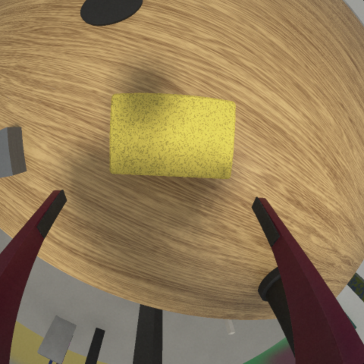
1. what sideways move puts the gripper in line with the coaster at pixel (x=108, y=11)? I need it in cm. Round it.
7 to the left
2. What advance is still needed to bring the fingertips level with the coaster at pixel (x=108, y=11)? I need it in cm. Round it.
17
